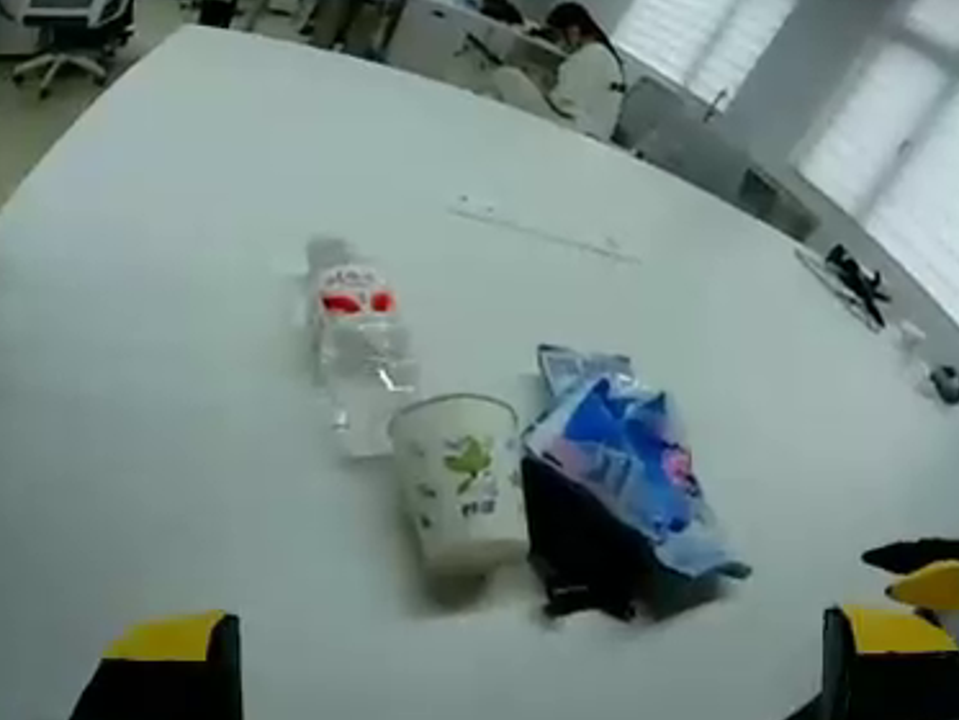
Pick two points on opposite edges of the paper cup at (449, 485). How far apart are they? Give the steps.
Actual size ~ 5.8 cm
Edge pixels: (404, 493), (518, 475)
Size in pixels = sqrt((518 - 404)**2 + (493 - 475)**2) = 115 px
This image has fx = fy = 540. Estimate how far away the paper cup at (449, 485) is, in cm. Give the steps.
Distance from the camera = focal length * actual size / size in pixels = 540 * 5.8 / 115 = 27.2 cm
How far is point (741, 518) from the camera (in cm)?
44.3
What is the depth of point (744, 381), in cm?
64.5
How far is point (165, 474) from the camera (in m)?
0.236
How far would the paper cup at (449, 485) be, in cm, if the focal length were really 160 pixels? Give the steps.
Distance from the camera = focal length * actual size / size in pixels = 160 * 5.8 / 115 = 8.1 cm
